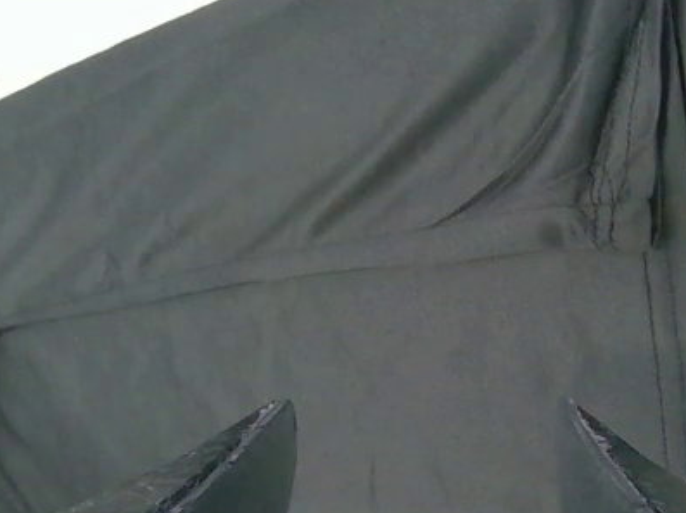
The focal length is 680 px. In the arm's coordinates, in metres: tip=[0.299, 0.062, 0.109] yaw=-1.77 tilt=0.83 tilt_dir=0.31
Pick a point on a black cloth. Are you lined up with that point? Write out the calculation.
Black cloth: pixel (387, 190)
Spot straight below the gripper: (569, 344)
Offset right in the image ≈ -0.072 m
Offset up in the image ≈ 0.053 m
Image right, in the arm's axes = (cos(yaw), sin(yaw)) = (cos(-1.77), sin(-1.77)) = (-0.198, -0.980)
Image up, in the arm's axes = (-sin(yaw), cos(yaw)) = (0.980, -0.198)
Move = offset right × image right + offset up × image up = -0.072 × (-0.198, -0.980) + 0.053 × (0.980, -0.198) = (0.066, 0.060) m
Goal = tip + move = (0.299, 0.062) + (0.066, 0.060) = (0.365, 0.122) m
Distance to move = √(0.066² + 0.060²) = 0.089 m
Lined up (within 0.02 m)? 0.089 ≥ 0.02, so no
